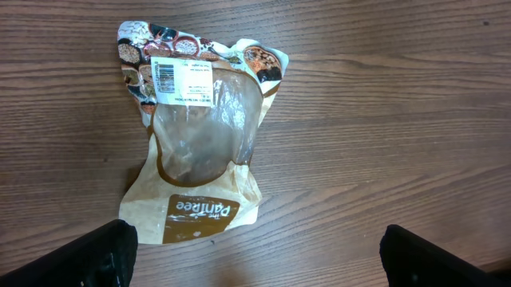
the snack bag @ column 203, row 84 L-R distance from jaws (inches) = left by 1.8
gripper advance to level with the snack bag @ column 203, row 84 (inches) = 5.8
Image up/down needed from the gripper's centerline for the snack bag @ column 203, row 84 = up
